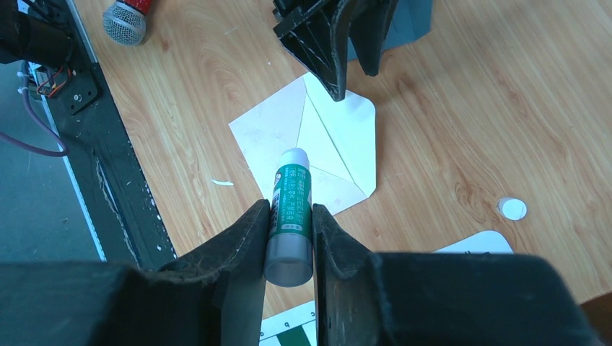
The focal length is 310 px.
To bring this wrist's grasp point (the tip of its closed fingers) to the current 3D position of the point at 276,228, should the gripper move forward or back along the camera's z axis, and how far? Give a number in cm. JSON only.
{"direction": "back", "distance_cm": 2.1}

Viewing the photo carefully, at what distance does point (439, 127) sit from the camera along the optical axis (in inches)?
12.66

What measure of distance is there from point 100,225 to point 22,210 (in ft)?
0.580

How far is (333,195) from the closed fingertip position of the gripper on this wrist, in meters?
0.211

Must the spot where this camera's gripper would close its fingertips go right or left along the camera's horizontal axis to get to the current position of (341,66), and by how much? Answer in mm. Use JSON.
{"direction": "right", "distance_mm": 38}

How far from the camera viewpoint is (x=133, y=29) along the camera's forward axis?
0.405 metres

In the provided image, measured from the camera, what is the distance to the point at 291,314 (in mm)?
374

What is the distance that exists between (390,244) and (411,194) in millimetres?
58

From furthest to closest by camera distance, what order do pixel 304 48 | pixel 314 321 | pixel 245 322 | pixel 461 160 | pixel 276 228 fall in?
pixel 314 321 > pixel 461 160 > pixel 304 48 > pixel 276 228 > pixel 245 322

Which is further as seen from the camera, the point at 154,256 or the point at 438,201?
the point at 154,256

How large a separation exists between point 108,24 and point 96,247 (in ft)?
1.053

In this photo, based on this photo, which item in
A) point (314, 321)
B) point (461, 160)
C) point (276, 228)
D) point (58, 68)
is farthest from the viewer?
point (58, 68)

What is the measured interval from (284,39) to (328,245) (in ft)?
0.740

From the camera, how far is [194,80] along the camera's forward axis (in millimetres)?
413

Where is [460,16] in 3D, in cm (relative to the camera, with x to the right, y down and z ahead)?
(16.1, -15.8, 31.3)

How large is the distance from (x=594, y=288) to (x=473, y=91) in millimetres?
213

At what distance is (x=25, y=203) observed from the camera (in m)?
0.514

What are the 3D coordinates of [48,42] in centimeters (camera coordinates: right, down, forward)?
(-36.0, -18.2, 43.4)

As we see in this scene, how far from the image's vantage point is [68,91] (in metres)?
0.475

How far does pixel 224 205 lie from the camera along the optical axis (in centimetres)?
40.1

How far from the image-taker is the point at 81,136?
474mm

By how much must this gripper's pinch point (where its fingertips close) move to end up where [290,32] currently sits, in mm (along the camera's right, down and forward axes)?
(-4, -132, 104)

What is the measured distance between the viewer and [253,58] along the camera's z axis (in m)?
0.386

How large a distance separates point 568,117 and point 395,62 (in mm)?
169

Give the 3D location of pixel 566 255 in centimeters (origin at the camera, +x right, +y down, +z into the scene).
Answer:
(24.8, 8.0, 28.9)

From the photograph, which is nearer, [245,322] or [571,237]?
[245,322]
